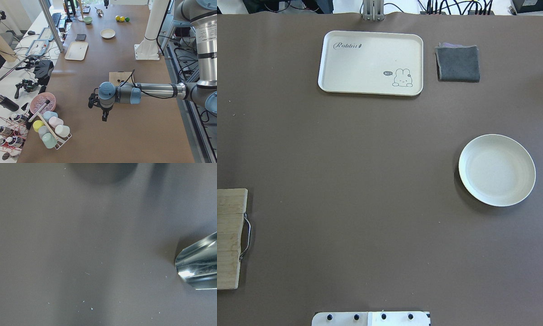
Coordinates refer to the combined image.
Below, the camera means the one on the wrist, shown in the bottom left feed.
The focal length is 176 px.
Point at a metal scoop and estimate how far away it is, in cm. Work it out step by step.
Pixel: (200, 266)
Edges: (196, 241), (196, 289)
Size in pixels = 289 − 241 = 48 px
Actual size ≈ 8.1 cm
Distance = focal length × actual size ÷ size in pixels = 176 × 8.1 ÷ 48 = 29.7 cm
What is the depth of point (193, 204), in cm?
31.3
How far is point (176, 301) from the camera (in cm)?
30.7
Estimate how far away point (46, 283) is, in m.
0.326
